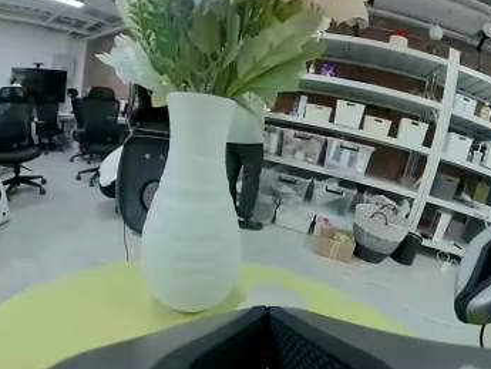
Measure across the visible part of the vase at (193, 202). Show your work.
Real size ≈ 7.0 cm
Endpoints: (152, 202), (232, 202)
Apparent size = 232 − 152 = 80 px
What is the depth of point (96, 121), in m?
2.15
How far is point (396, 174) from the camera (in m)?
2.20
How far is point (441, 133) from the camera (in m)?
1.50
